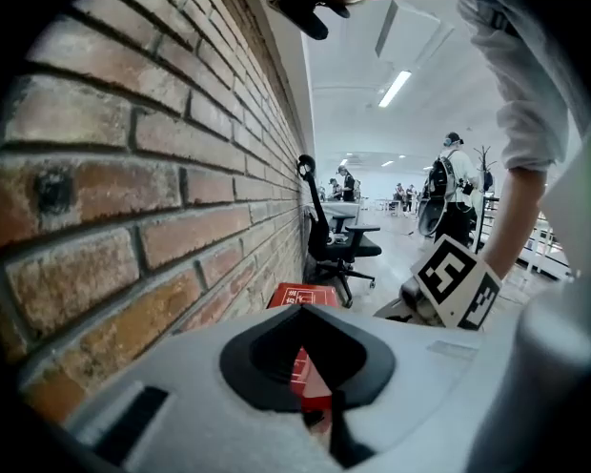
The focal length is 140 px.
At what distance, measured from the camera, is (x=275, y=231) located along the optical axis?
20.95 inches

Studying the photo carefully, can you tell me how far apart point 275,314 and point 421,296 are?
16.0 cm

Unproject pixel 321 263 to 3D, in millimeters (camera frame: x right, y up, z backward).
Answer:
(294, -306, -1581)

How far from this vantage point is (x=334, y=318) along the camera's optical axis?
0.08 m

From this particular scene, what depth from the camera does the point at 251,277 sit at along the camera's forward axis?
33.4 cm

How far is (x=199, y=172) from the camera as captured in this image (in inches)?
6.78

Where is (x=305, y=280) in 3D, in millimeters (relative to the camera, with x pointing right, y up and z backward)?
(102, -453, -1428)

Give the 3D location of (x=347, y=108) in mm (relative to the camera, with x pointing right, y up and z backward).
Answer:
(1302, 3218, -2751)

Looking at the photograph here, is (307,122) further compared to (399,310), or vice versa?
(307,122)

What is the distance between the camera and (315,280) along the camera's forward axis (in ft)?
4.80

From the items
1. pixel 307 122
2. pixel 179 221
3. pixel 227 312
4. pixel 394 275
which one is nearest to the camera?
pixel 179 221

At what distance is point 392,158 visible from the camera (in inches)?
150.84

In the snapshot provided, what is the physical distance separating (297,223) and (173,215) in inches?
38.95

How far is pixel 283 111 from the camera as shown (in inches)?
25.48

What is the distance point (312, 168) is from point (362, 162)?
14.412 ft

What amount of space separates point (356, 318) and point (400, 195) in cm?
636.8

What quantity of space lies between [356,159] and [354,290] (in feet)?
14.77

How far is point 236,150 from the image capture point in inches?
10.31

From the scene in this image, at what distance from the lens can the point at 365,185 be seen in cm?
483.8

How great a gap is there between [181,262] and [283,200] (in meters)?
0.57

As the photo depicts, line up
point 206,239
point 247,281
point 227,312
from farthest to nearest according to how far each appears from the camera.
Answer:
point 247,281 > point 227,312 > point 206,239

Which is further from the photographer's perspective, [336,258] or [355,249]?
[336,258]

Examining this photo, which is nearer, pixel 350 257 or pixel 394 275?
pixel 350 257
